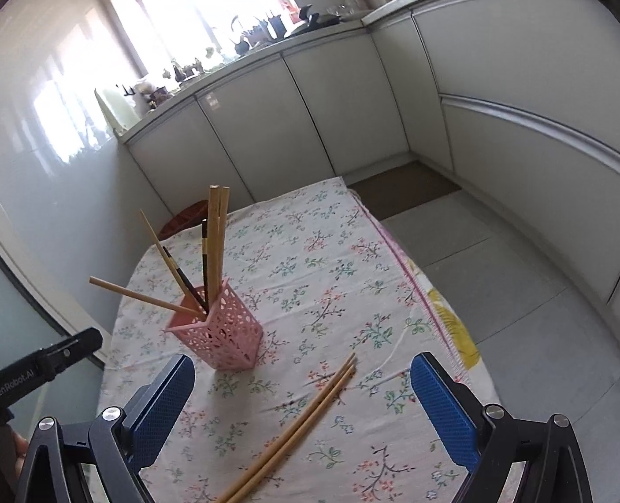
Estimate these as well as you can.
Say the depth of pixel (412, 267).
Approximately 345 mm.
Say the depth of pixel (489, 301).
Approximately 569 mm.
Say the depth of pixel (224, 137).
Approximately 1063 mm.
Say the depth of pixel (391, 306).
Approximately 308 mm.
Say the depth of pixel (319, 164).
Approximately 1209 mm.
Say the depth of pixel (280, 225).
Approximately 571 mm.
